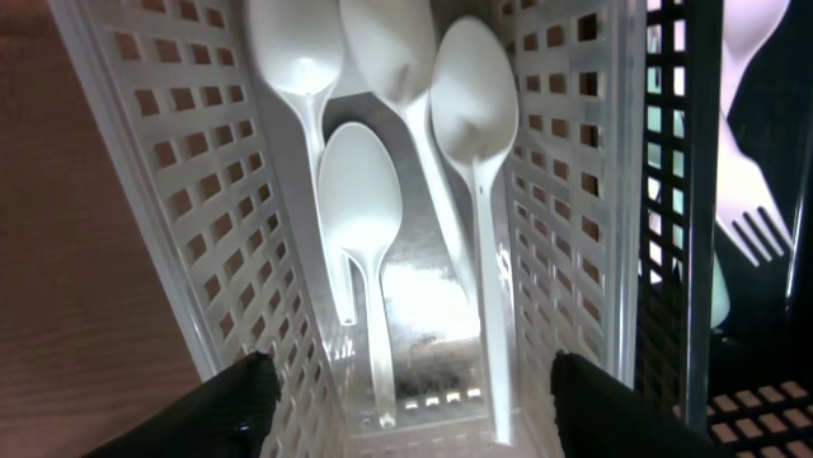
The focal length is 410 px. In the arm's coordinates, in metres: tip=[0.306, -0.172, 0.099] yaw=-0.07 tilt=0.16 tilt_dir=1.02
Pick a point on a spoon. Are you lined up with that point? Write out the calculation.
Spoon: at (360, 188)
Going straight down, the gripper lands at: (391, 234)
Error right in the image ≈ -0.015 m
Error up in the image ≈ 0.021 m
Image right, in the arm's axes = (cos(yaw), sin(yaw)) = (cos(-0.07), sin(-0.07)) = (0.998, -0.070)
Image up, in the arm's axes = (-sin(yaw), cos(yaw)) = (0.070, 0.998)
Move = error right × image right + error up × image up = -0.015 × (0.998, -0.070) + 0.021 × (0.070, 0.998) = (-0.013, 0.022) m
Target = tip + move = (0.306, -0.172) + (-0.013, 0.022) = (0.293, -0.150) m
Distance to move = √((-0.013)² + 0.022²) = 0.026 m
Lined up (within 0.02 m)? 0.026 ≥ 0.02, so no
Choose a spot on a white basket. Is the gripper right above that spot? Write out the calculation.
White basket: at (165, 115)
Going straight down, the gripper lands at: (391, 234)
Error right in the image ≈ -0.062 m
Error up in the image ≈ 0.056 m
Image right, in the arm's axes = (cos(yaw), sin(yaw)) = (cos(-0.07), sin(-0.07)) = (0.998, -0.070)
Image up, in the arm's axes = (-sin(yaw), cos(yaw)) = (0.070, 0.998)
Move = error right × image right + error up × image up = -0.062 × (0.998, -0.070) + 0.056 × (0.070, 0.998) = (-0.058, 0.060) m
Target = tip + move = (0.306, -0.172) + (-0.058, 0.060) = (0.248, -0.112) m
Distance to move = √((-0.058)² + 0.060²) = 0.083 m
Lined up (within 0.02 m)? 0.083 ≥ 0.02, so no
